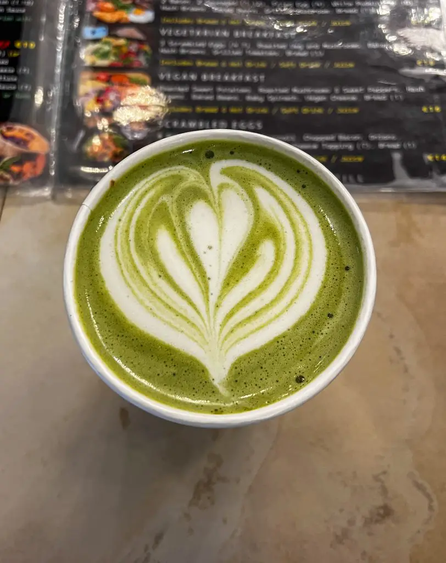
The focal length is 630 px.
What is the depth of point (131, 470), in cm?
21.3
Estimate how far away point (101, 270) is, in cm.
18.7
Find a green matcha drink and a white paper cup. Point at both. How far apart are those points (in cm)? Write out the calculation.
Green matcha drink: pixel (218, 277), depth ≈ 18.9 cm
White paper cup: pixel (261, 410), depth ≈ 16.9 cm
Difference in the image plane ≈ 3.8 cm
Depth difference = 18.9 - 16.9 = 2.0 cm
Distance = √(difference in the image plane² + depth difference²) = √(3.8² + 2.0²) = 4.3 cm
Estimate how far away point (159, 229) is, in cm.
19.3
